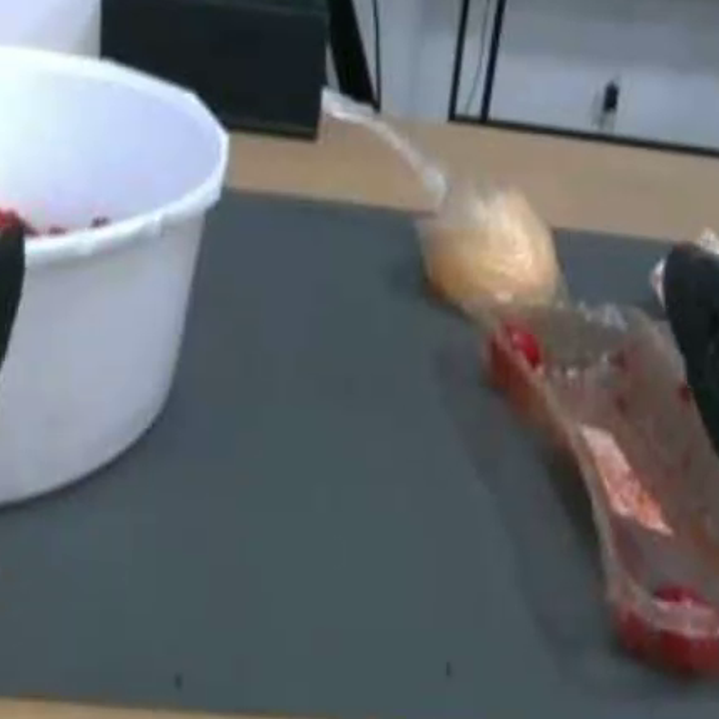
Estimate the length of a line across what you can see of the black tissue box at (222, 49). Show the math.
Physical size ~ 20.0 cm
Endpoints: (100, 28), (324, 67)
Apparent size = sqrt((324 - 100)**2 + (67 - 28)**2) = 227 px
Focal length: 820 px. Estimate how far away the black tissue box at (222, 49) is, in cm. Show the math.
Distance = focal length * physical size / apparent size = 820 * 20.0 / 227 = 72.2 cm
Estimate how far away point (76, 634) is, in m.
0.279
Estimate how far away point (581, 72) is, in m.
3.255
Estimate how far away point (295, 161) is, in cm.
70.4
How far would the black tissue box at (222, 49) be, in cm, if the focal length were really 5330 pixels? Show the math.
Distance = focal length * physical size / apparent size = 5330 * 20.0 / 227 = 469.6 cm
